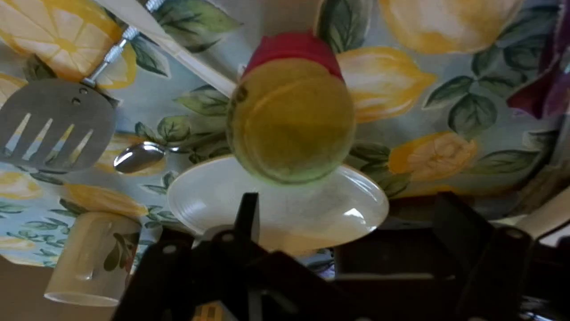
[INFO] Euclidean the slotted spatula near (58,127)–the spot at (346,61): 207 mm
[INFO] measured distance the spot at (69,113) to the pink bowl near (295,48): 175 mm
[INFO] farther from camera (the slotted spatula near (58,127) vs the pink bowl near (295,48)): the slotted spatula
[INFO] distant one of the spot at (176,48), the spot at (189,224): the spot at (189,224)
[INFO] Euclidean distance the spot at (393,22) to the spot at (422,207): 214 mm
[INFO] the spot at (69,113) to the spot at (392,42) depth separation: 41 mm
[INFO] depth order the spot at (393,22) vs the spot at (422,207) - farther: the spot at (422,207)
